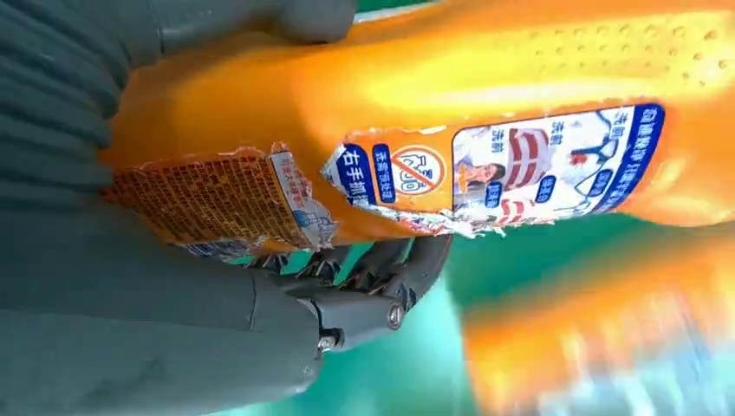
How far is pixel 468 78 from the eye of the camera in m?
0.100

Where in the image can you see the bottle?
(485,130)
